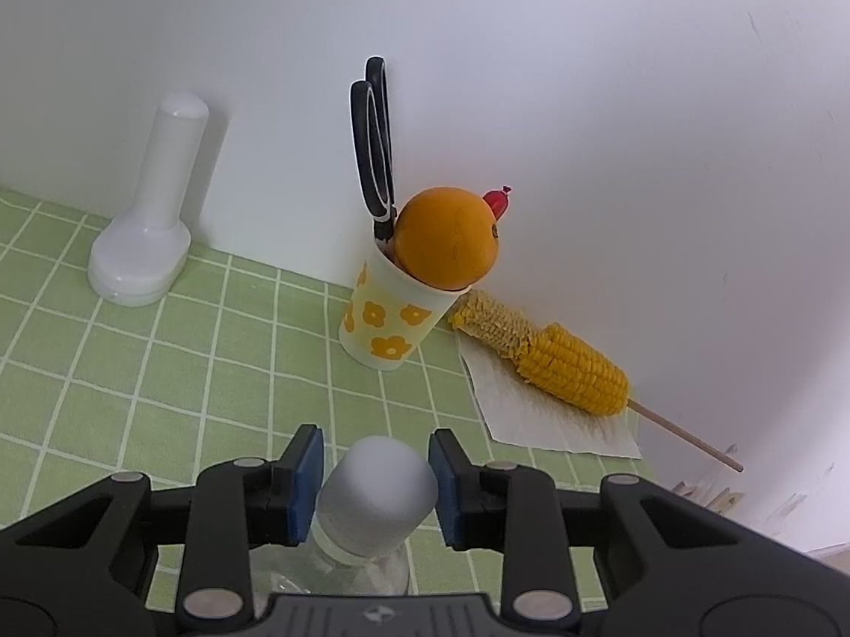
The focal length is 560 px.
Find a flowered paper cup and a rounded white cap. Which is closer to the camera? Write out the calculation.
Flowered paper cup: pixel (392, 311), depth ≈ 34.8 cm
Rounded white cap: pixel (380, 490), depth ≈ 12.6 cm
Comparison: 12.6 < 34.8
Answer: rounded white cap
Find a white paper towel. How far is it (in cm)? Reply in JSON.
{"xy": [521, 416], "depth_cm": 41.0}
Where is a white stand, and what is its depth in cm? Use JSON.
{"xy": [135, 261], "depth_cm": 32.0}
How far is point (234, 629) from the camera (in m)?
0.058
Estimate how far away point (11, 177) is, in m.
0.342
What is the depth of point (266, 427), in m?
0.302
